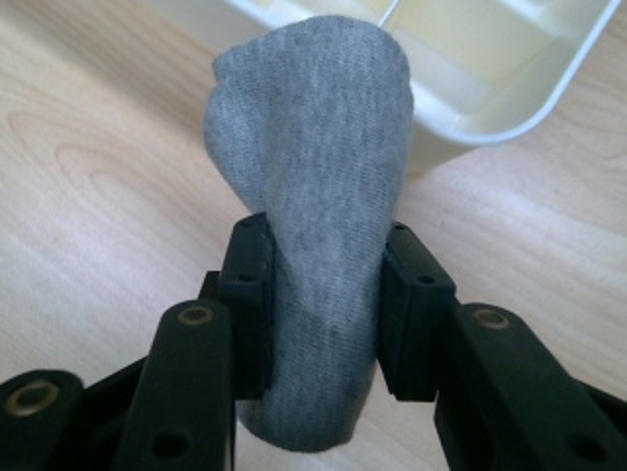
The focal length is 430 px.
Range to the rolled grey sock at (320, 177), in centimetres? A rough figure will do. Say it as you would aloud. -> Eight centimetres
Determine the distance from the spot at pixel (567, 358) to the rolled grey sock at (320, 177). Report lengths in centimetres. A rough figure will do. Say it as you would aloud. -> Eighteen centimetres
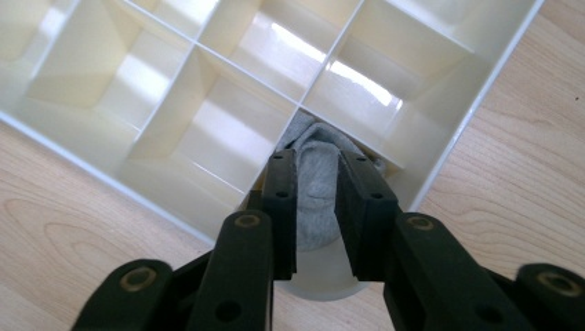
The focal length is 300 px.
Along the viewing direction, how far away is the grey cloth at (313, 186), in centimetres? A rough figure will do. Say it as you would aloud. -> Fourteen centimetres
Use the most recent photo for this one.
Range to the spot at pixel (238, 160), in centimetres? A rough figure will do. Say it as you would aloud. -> Nineteen centimetres
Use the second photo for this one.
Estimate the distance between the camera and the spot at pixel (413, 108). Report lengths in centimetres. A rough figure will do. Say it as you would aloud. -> Eighteen centimetres
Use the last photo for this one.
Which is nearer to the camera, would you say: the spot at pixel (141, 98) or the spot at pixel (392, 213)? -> The spot at pixel (392, 213)
